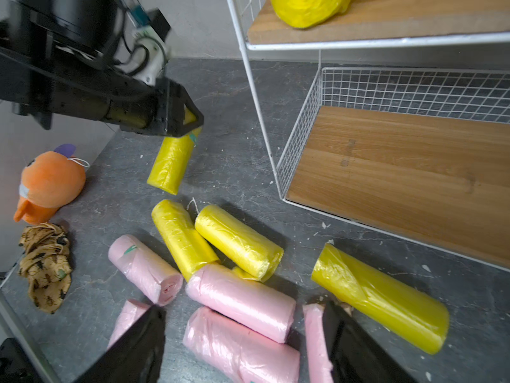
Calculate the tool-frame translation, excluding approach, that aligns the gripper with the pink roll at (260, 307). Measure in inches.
To center the pink roll at (260, 307) on the tool axis, the gripper moves 0.5 in to the right and 5.6 in down.
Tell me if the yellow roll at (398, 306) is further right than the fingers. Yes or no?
yes
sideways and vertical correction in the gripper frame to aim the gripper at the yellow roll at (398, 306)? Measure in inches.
You'd move 6.0 in to the right and 4.3 in down.
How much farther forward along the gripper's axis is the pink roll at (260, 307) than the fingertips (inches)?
About 4.3 in along the axis.
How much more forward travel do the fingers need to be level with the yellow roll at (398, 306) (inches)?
Something like 3.4 in.
